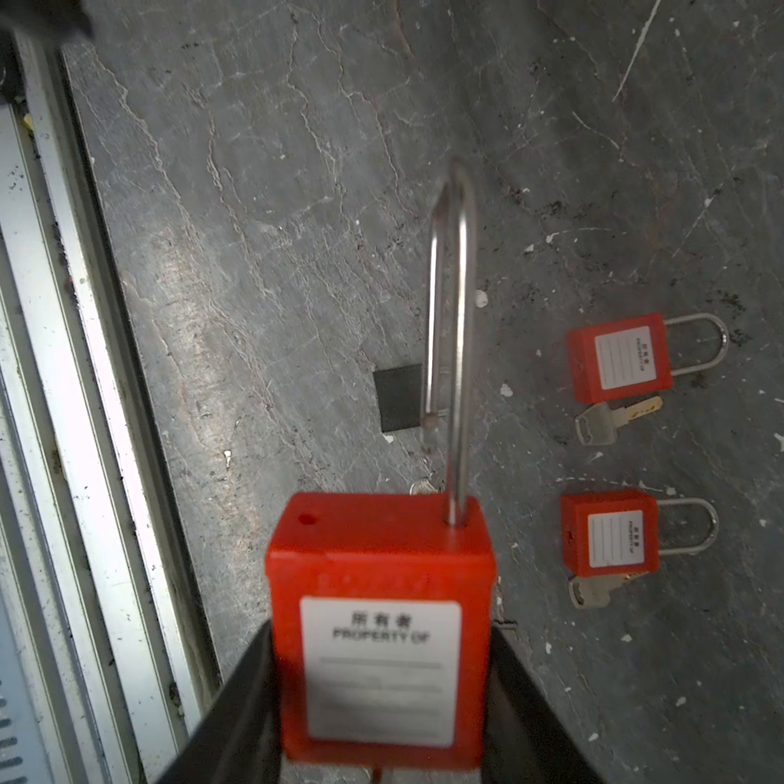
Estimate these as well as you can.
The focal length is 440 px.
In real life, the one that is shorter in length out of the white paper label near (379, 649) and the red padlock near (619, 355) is the white paper label.
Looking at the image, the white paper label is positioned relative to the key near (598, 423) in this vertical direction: down.
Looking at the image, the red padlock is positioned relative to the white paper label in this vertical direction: up.
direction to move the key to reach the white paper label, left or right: left
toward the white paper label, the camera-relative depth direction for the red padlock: closer
